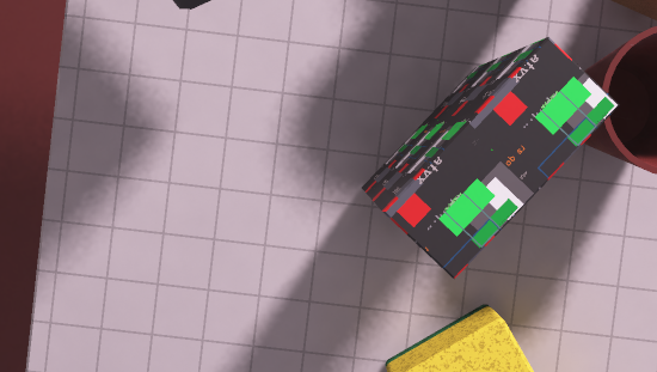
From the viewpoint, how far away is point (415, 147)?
0.397 metres

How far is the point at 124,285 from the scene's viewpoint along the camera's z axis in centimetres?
46.6

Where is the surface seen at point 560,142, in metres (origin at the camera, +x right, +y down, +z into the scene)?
(0.091, -0.017, 0.317)

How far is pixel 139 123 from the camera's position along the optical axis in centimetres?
46.1

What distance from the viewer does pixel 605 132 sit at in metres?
0.382

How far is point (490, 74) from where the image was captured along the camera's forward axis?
0.374 m

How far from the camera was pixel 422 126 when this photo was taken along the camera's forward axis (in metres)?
0.449

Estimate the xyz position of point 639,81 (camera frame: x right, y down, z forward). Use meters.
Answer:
(0.177, -0.059, 0.460)

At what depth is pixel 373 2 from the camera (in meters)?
0.458

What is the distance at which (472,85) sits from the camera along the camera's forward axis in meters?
0.401

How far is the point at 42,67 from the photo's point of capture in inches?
54.54

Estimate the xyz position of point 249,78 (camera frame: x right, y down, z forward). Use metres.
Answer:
(-0.045, -0.061, 0.460)
